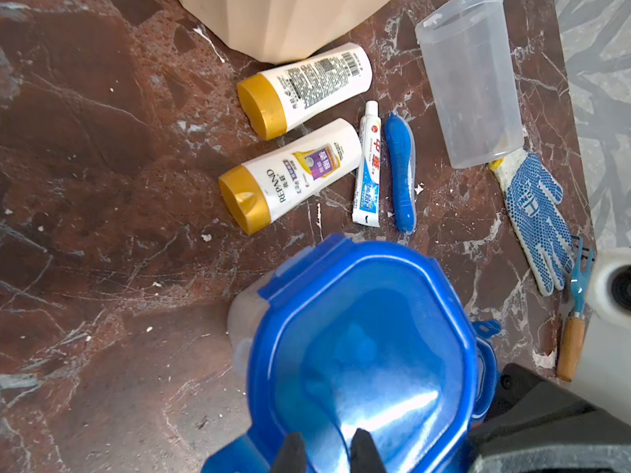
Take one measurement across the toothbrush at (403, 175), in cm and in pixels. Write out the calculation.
True span ≈ 10.8 cm
Edges: (396, 113), (411, 232)
Span in the image = √((411 − 396)² + (232 − 113)²) = 120 px
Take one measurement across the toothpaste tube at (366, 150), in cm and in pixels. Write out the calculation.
True span ≈ 10.7 cm
Edges: (365, 224), (368, 101)
Span in the image = √((368 − 365)² + (224 − 101)²) = 123 px
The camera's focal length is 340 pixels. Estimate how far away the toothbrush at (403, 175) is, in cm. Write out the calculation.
Depth = focal length × true span ÷ span in the image = 340 × 10.8 ÷ 120 = 30.6 cm
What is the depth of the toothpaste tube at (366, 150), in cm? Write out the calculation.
Depth = focal length × true span ÷ span in the image = 340 × 10.7 ÷ 123 = 29.6 cm
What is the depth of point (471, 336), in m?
0.124
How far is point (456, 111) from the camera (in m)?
0.342
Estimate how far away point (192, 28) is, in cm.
24.2
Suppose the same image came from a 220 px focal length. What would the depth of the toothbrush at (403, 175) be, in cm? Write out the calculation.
Depth = focal length × true span ÷ span in the image = 220 × 10.8 ÷ 120 = 19.8 cm
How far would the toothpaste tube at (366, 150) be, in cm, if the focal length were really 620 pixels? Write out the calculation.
Depth = focal length × true span ÷ span in the image = 620 × 10.7 ÷ 123 = 53.9 cm
